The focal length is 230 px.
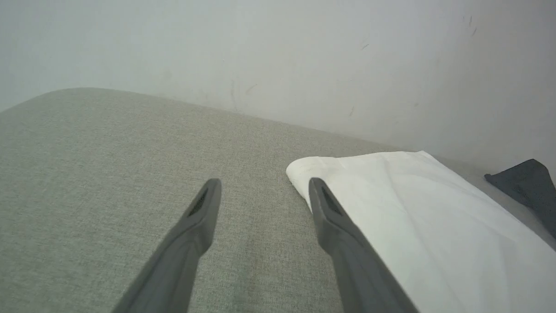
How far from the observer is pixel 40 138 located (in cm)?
22.8

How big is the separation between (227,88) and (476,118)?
1.834 ft

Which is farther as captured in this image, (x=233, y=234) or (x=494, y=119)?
(x=494, y=119)

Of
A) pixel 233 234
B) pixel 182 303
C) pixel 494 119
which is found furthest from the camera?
pixel 494 119

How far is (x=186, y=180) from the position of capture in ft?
0.702

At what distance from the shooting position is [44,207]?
0.540 feet

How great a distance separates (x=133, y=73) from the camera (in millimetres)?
469

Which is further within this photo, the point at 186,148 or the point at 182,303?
the point at 186,148

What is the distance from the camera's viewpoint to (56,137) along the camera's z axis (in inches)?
9.19

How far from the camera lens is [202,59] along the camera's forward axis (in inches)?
17.53

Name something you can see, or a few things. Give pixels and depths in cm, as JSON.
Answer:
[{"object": "pale wall", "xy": [256, 39], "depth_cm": 42.0}]

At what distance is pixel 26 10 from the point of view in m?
0.393

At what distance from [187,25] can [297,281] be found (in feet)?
1.486

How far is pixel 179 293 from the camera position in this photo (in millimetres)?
60

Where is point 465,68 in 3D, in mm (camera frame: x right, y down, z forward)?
(371, -174, 439)

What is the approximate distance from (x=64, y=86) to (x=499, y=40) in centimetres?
92.1

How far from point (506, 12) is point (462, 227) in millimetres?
426

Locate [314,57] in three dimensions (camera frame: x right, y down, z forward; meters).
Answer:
(0.069, -0.192, 0.436)
